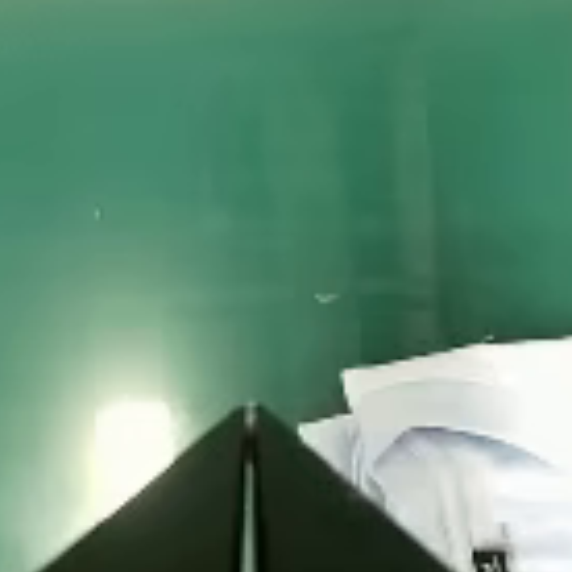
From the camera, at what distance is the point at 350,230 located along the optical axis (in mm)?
462

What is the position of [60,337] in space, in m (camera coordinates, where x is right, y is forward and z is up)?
(-0.103, 0.452, -0.024)

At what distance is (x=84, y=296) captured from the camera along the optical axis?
456 millimetres

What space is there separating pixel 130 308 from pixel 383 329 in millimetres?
116

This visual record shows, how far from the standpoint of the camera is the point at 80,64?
478 mm

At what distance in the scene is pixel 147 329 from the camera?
0.453 m

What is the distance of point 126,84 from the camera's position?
476 mm

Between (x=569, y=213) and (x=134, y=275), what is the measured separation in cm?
20.3

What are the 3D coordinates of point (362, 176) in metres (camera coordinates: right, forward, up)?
(0.036, 0.467, 0.052)

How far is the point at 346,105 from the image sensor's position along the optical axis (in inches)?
18.68

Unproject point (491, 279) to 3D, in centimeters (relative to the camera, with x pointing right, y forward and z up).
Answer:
(9.3, 45.7, 0.3)

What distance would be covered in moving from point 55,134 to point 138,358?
4.53 inches

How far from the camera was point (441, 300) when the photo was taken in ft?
1.494

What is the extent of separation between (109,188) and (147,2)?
3.78 inches

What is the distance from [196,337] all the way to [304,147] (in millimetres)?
103

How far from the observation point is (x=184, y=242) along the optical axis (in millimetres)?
461

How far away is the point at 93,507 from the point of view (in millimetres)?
438
